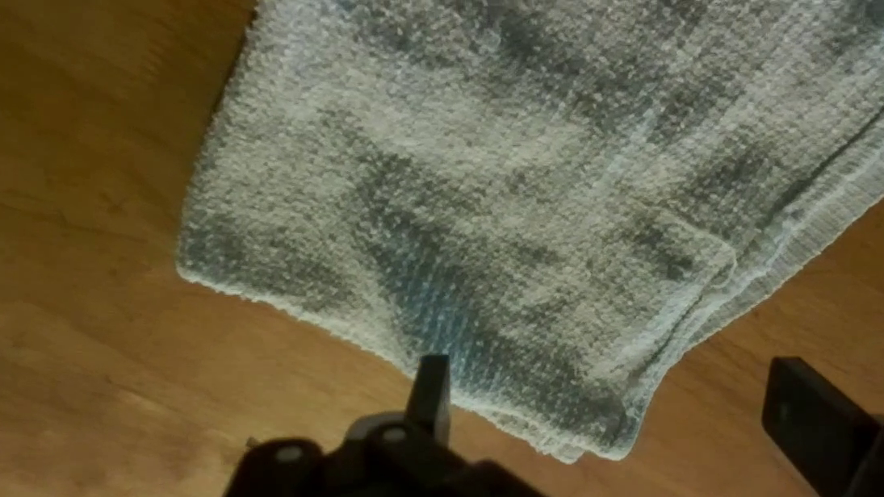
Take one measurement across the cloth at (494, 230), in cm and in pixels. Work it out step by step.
True span ≈ 22.7 cm
Opposite edges: (181, 230), (841, 230)
Apparent span = 841 − 181 = 660 px
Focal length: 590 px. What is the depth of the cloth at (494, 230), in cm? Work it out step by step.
Distance from the camera = focal length × true span ÷ apparent span = 590 × 22.7 ÷ 660 = 20.3 cm
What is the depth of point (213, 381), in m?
0.24
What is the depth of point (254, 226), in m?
0.20
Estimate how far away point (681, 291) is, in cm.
20.7
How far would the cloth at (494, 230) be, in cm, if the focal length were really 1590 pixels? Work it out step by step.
Distance from the camera = focal length × true span ÷ apparent span = 1590 × 22.7 ÷ 660 = 54.7 cm
